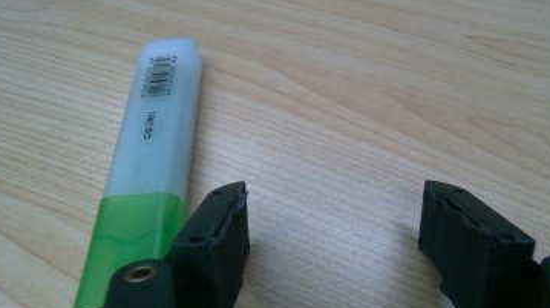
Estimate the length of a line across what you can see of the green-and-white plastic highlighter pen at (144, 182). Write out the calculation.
Physical span ≈ 2.5 cm
Endpoints: (109, 173), (186, 193)
Span in pixels = √((186 − 109)² + (193 − 173)²) = 80 px
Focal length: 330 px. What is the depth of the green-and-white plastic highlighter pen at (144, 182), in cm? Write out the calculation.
Distance from the camera = focal length × physical span ÷ span in pixels = 330 × 2.5 ÷ 80 = 10.3 cm
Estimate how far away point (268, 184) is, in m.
0.12
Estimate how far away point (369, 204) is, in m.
0.12
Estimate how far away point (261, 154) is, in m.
0.13
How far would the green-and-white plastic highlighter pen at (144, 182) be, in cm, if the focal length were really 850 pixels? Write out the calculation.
Distance from the camera = focal length × physical span ÷ span in pixels = 850 × 2.5 ÷ 80 = 26.6 cm
